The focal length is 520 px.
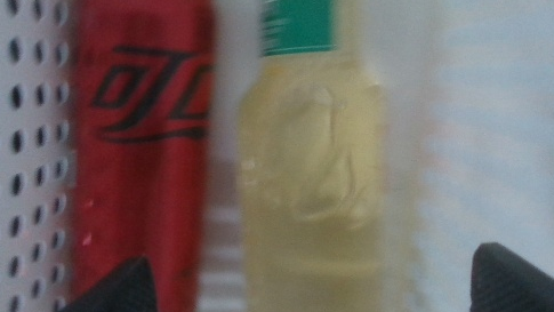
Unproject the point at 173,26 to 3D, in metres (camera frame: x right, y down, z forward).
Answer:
(-0.041, -0.051, 0.206)

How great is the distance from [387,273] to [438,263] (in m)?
0.03

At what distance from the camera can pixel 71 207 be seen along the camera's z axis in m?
0.23

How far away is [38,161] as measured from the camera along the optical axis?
20.5cm

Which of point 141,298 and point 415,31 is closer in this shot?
point 141,298

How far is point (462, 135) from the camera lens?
0.26 meters

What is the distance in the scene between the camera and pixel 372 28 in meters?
0.25

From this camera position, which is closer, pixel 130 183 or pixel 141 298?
pixel 141 298

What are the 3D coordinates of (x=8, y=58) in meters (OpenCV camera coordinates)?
(-0.093, -0.034, 0.185)

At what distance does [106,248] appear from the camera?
0.717 ft

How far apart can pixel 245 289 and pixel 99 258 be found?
0.07 m

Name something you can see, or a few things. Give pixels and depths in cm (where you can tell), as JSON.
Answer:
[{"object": "red drink can", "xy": [142, 148], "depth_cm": 21.2}, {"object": "yellow-liquid bottle", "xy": [313, 181]}]

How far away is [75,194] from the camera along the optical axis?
0.22 m

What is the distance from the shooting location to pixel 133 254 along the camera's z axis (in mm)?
217

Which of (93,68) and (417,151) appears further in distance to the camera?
(417,151)

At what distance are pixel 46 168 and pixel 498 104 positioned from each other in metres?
0.21

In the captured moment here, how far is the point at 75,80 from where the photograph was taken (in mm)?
218

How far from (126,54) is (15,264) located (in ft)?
0.30
